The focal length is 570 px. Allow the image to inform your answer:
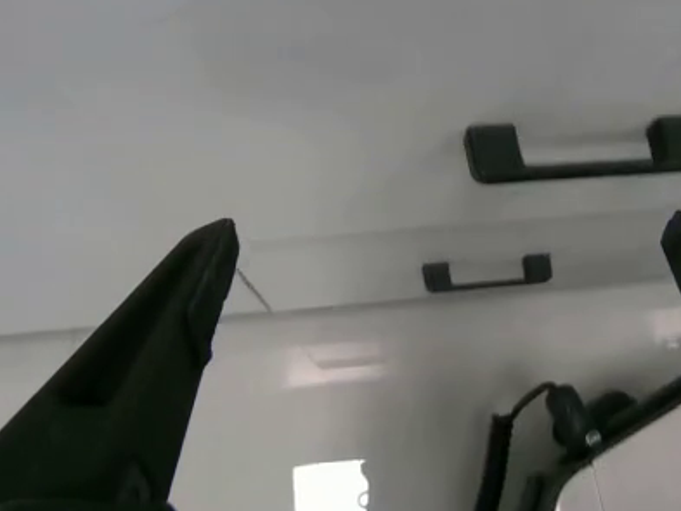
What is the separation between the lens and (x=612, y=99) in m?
0.199

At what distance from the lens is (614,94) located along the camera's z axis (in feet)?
0.645

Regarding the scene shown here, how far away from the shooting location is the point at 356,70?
177 mm

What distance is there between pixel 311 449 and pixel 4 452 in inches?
20.43

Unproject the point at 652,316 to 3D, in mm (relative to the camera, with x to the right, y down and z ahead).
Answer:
(325, 63, 554)

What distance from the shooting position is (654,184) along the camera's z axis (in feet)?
0.908

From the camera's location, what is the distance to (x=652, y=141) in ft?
0.734

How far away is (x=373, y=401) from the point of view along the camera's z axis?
57.3 centimetres

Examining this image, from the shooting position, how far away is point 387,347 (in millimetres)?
583

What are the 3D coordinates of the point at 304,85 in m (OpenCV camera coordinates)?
(-0.011, -0.054, 0.184)

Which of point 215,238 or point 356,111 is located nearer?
point 215,238

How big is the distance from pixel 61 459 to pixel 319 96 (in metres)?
0.141

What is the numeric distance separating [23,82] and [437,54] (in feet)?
0.395

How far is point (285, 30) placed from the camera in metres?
0.161

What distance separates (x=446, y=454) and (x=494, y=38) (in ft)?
1.572

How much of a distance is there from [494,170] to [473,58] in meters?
0.059

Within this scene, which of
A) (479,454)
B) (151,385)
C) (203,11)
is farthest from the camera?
(479,454)

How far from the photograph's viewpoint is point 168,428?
9.5 centimetres

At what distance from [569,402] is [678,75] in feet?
0.898

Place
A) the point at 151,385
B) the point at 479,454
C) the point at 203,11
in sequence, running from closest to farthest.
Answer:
the point at 151,385 → the point at 203,11 → the point at 479,454

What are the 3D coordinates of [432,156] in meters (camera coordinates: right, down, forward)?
(0.038, -0.040, 0.230)

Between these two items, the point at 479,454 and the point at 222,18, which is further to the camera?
the point at 479,454

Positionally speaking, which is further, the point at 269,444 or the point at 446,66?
the point at 269,444
